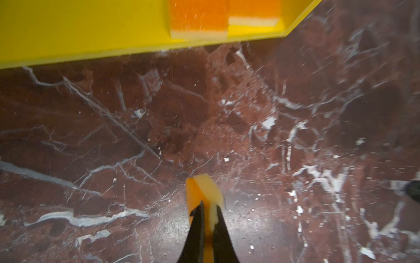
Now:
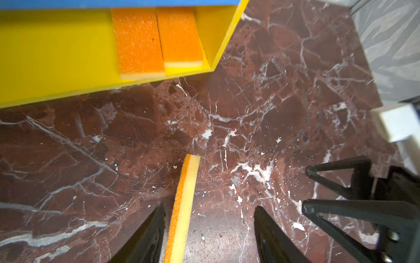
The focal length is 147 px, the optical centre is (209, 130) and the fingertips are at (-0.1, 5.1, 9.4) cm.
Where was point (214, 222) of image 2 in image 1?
[267, 231]
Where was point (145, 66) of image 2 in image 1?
[204, 20]
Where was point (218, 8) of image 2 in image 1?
out of view
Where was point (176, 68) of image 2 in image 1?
[241, 27]
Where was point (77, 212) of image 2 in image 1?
[117, 196]
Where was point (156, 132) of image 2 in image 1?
[207, 113]
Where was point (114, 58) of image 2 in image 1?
[164, 7]
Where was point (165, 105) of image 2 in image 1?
[220, 79]
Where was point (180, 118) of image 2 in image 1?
[238, 98]
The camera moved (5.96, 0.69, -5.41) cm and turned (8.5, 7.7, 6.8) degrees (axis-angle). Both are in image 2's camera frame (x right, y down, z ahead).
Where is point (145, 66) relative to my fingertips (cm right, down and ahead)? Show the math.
In image 1: (204, 20)
Lens distortion: small
Corrected for the turn = (204, 20) rotated by (-8.5, -7.7, -6.8) degrees = (174, 52)
Parallax in x = 174 - 145 = 29 px
Pixels from centre = 174 - 209 = -35 px
Depth = (focal length × move right - pixels from centre × move ahead) / parallax = (147 × 5.96 - (-35) × (-5.41)) / 29 = (876.12 - 189.35) / 29 = 686.77 / 29 = 23.7 cm
Right of the camera ≈ -10.2 cm
Down from the camera ≈ -9.7 cm
From the fingertips = (right, down, depth) - fingertips = (-10.2, -9.7, 23.7) - (-0.1, 5.1, 9.4) = (-10.1, -14.8, 14.3) cm
Between the fingers? no
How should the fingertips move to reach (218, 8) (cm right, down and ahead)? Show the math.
In image 1: out of view, so can't triangulate
Depth by eye ≈ 21.0 cm
Right of the camera ≈ 1.3 cm
Down from the camera ≈ -16.3 cm
From the fingertips = (right, down, depth) - fingertips = (1.3, -16.3, 21.0) - (-0.1, 5.1, 9.4) = (1.4, -21.4, 11.6) cm
Between the fingers? no
